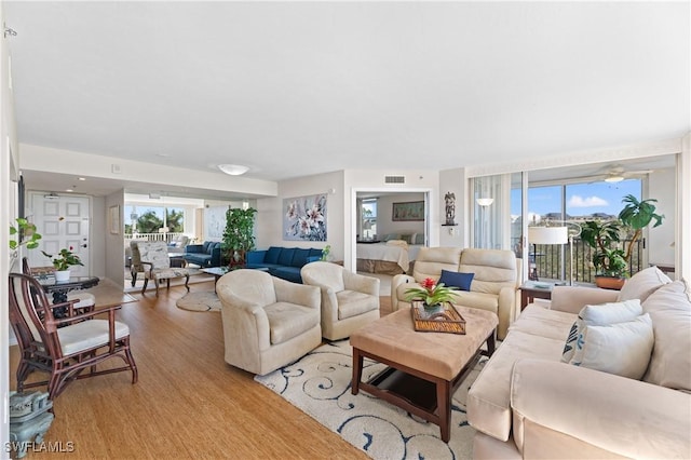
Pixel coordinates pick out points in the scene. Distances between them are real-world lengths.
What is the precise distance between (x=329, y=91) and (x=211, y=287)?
16.9 feet

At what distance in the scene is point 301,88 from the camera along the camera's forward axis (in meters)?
2.30

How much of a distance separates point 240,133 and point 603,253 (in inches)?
218

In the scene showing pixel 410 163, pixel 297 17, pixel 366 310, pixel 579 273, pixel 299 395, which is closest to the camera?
pixel 297 17

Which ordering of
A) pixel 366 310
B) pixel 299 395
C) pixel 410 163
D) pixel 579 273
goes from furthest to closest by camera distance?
1. pixel 579 273
2. pixel 410 163
3. pixel 366 310
4. pixel 299 395

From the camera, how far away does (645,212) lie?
14.0 feet

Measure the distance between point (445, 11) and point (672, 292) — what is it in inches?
84.4

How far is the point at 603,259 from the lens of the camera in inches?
174

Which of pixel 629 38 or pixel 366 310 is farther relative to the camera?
pixel 366 310

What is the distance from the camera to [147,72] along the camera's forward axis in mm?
2070

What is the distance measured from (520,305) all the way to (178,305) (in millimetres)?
5044

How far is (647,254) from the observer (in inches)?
211

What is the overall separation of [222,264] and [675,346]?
765 centimetres

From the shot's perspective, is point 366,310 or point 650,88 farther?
point 366,310

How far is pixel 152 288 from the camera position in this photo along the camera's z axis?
6.00 metres

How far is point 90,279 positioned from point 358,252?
548 centimetres

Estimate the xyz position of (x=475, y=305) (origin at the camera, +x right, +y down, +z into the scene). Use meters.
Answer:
(1.51, 0.87, 3.38)

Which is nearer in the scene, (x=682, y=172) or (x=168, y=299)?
(x=682, y=172)

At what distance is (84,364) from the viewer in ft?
7.04

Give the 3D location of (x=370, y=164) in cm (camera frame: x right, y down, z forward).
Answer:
(45, -116, 520)

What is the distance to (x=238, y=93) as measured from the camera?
7.89 ft

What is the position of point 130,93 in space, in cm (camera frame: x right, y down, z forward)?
(-176, -112, 239)

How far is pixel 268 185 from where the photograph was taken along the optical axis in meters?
6.87
